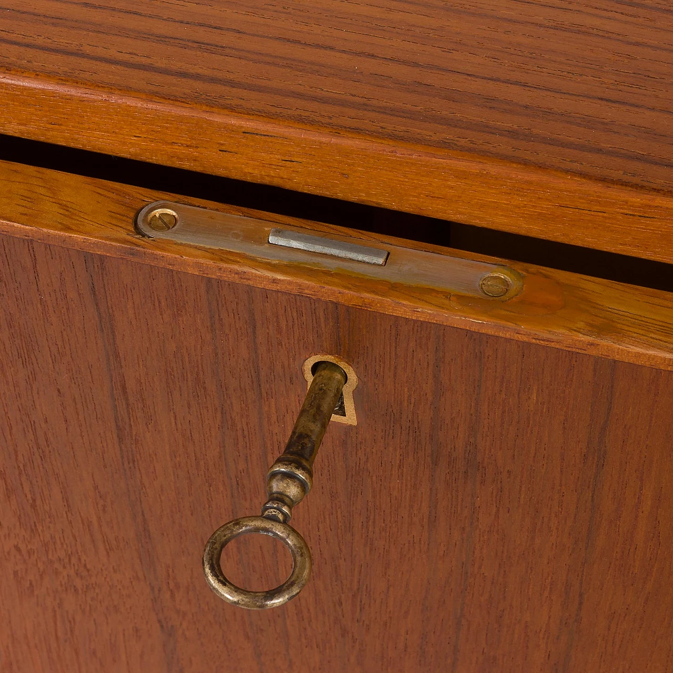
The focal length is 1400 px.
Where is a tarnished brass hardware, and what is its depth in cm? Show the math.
Location: (334, 255)
Opposite edges: (138, 217), (520, 290)
Apparent span = √((520 - 138)² + (290 - 217)²) = 389 px
Physical span ≈ 7.0 cm
Depth = focal length · physical span / apparent span = 1400 · 7.0 / 389 = 25.2 cm
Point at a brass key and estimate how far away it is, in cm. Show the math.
Location: (282, 497)
Opposite edges: (240, 606), (334, 364)
Apparent span = √((334 - 240)² + (606 - 364)²) = 260 px
Physical span ≈ 4.7 cm
Depth = focal length · physical span / apparent span = 1400 · 4.7 / 260 = 25.3 cm
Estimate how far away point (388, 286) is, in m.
0.247
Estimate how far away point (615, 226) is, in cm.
23.4
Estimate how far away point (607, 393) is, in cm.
25.2
